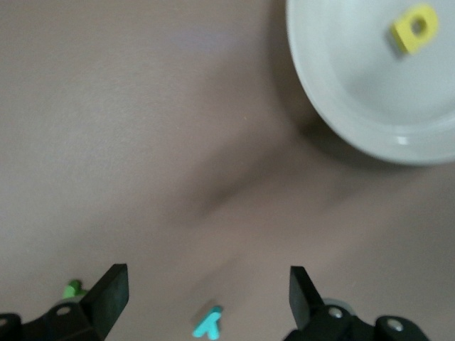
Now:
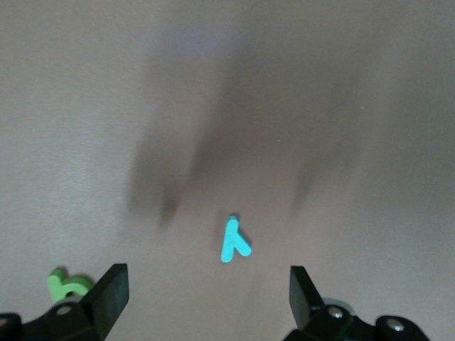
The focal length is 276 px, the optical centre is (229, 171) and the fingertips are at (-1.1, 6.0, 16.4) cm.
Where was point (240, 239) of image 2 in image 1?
[214, 327]
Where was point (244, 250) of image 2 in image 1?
[213, 335]
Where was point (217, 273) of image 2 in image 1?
[186, 338]
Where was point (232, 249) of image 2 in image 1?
[204, 330]
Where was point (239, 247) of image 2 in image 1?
[211, 332]
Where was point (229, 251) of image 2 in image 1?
[202, 331]
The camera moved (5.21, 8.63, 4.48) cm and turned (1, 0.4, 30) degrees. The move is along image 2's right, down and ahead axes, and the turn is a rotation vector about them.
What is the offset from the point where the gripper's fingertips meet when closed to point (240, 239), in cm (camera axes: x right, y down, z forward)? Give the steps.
Same point in image 1: (214, 327)
Lens distortion: small
Corrected for the turn = (214, 327) rotated by (-1, -0.4, -30) degrees = (294, 320)
Disparity in y = 320 − 239 = 81 px
Pixels from centre = 320 − 171 = 149 px
Depth = (focal length × move down − pixels from centre × move ahead) / disparity = (276 × 8.63 − 149 × 4.48) / 81 = (2381.88 − 667.52) / 81 = 1714.36 / 81 = 21.2 cm
Right of the camera = (x − centre x) × depth / focal length = (240 − 229) × 21.2 / 276 = 0.8 cm
Down from the camera = (y − centre y) × depth / focal length = (239 − 171) × 21.2 / 276 = 5.2 cm
Offset = (right, down, depth) − fingertips = (0.8, 5.2, 21.2) − (-1.1, 6.0, 16.4) = (1.9, -0.8, 4.8) cm
Between the fingers? no
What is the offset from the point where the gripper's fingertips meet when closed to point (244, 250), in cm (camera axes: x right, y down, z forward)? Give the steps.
Same point in image 1: (213, 335)
Lens distortion: small
Corrected for the turn = (213, 335) rotated by (-1, -0.4, -30) degrees = (297, 328)
Disparity in y = 328 − 250 = 78 px
Pixels from centre = 328 − 171 = 157 px
Depth = (focal length × move down − pixels from centre × move ahead) / disparity = (276 × 8.63 − 157 × 4.48) / 78 = (2381.88 − 703.36) / 78 = 1678.52 / 78 = 21.5 cm
Right of the camera = (x − centre x) × depth / focal length = (244 − 229) × 21.5 / 276 = 1.2 cm
Down from the camera = (y − centre y) × depth / focal length = (250 − 171) × 21.5 / 276 = 6.2 cm
Offset = (right, down, depth) − fingertips = (1.2, 6.2, 21.5) − (-1.1, 6.0, 16.4) = (2.3, 0.2, 5.1) cm
Between the fingers? no
